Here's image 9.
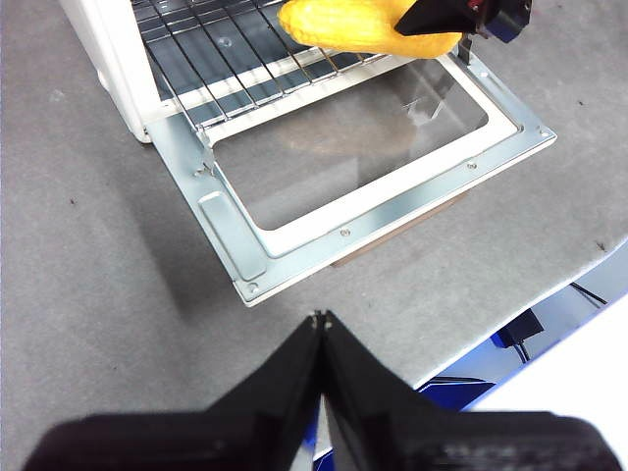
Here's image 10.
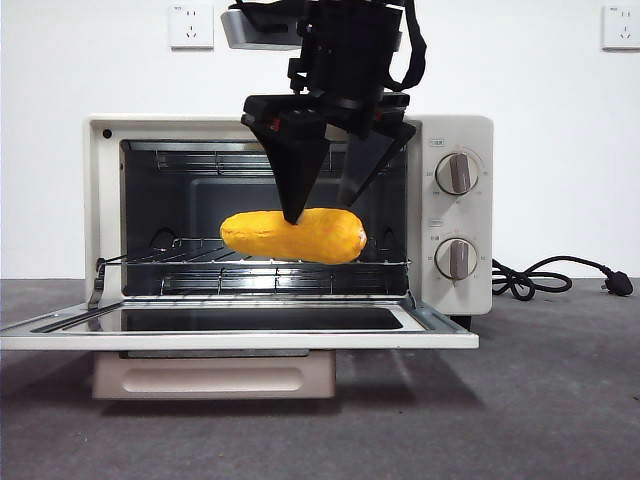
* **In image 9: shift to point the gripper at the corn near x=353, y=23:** 2 centimetres right, 10 centimetres up
